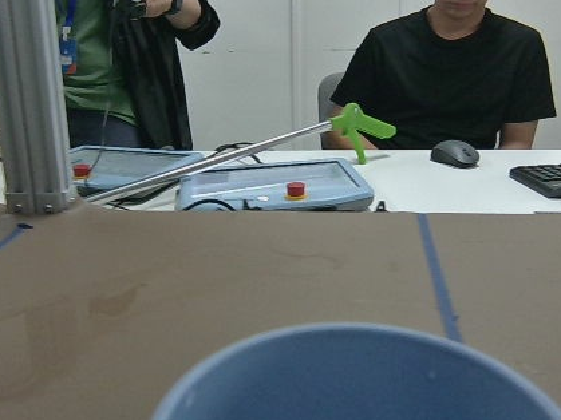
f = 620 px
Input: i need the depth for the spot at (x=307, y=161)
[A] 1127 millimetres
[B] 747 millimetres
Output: A
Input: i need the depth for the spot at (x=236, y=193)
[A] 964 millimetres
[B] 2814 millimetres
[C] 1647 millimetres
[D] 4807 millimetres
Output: A
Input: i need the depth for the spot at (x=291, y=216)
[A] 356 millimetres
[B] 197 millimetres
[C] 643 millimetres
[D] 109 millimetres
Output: C
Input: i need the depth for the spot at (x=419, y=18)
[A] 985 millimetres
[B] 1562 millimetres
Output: B
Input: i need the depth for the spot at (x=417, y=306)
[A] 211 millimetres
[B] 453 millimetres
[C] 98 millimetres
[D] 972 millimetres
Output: B
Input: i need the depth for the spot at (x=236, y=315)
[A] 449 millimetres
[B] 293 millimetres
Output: A
